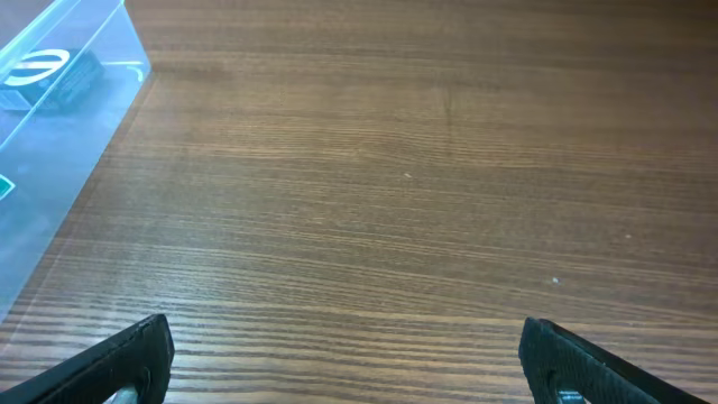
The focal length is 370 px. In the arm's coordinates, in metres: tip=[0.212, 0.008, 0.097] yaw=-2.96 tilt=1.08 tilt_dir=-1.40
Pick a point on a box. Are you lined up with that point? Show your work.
Box: at (73, 57)
Going straight down, the gripper lands at: (353, 403)
Error right in the picture ≈ -0.198 m
Error up in the picture ≈ 0.201 m
Picture right, in the arm's axes = (cos(yaw), sin(yaw)) = (cos(-2.96), sin(-2.96)) = (-0.984, -0.181)
Picture up, in the arm's axes = (-sin(yaw), cos(yaw)) = (0.181, -0.984)
Move = error right · picture right + error up · picture up = -0.198 · (-0.984, -0.181) + 0.201 · (0.181, -0.984) = (0.231, -0.162) m
New position = tip + move = (0.212, 0.008) + (0.231, -0.162) = (0.443, -0.154) m
Length of the move = √(0.231² + (-0.162)²) = 0.282 m
Lined up (within 0.02 m)? 0.282 ≥ 0.02, so no
